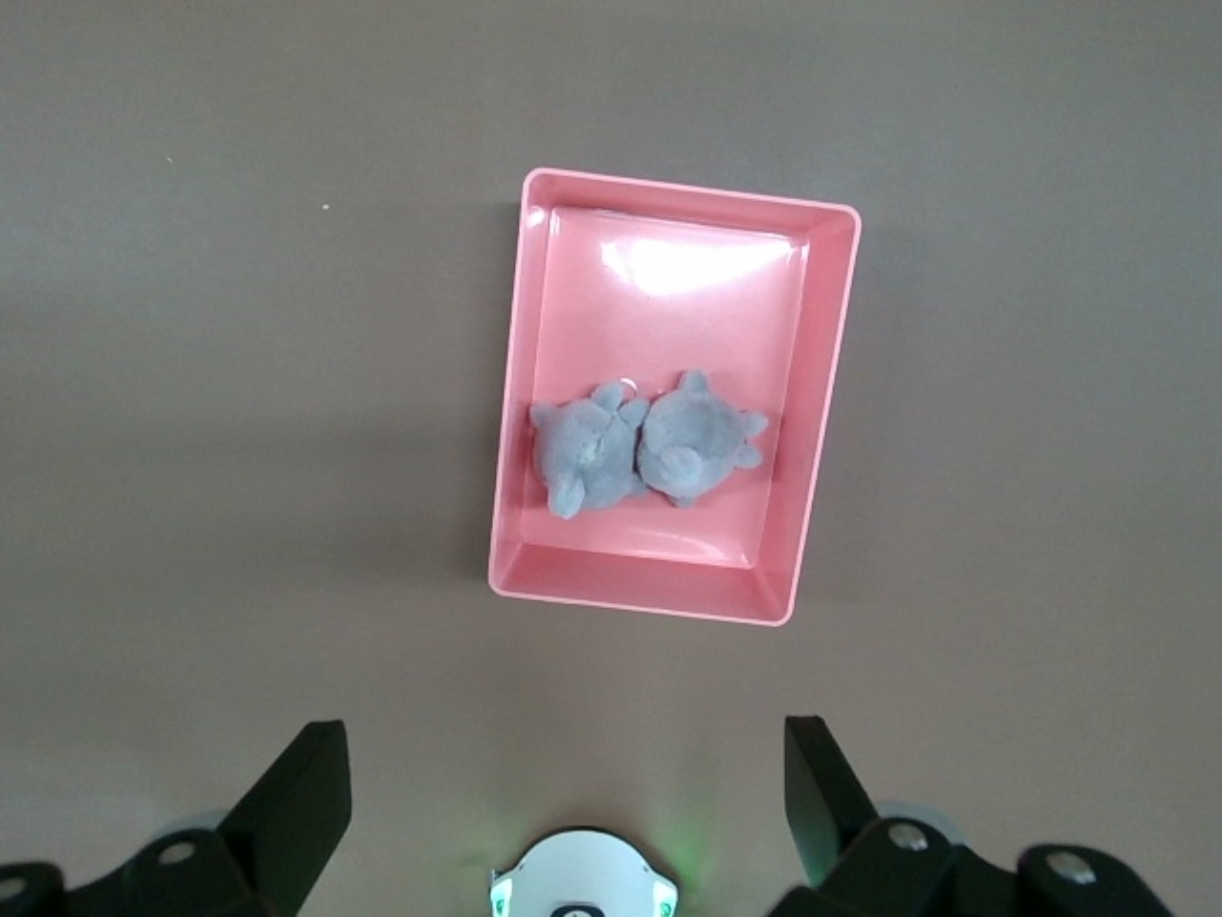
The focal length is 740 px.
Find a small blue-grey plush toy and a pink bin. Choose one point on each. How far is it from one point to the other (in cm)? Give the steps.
Small blue-grey plush toy: at (694, 440), depth: about 58.8 cm
Pink bin: at (652, 281), depth: about 62.5 cm
Difference in the image plane: about 13.9 cm
Depth difference = 62.5 - 58.8 = 3.7 cm
Straight-line distance = sqrt(difference in the image plane^2 + depth difference^2) = sqrt(13.9^2 + 3.7^2) = 14.4 cm
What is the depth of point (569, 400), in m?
0.650
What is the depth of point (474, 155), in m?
0.604
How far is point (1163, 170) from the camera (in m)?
0.596
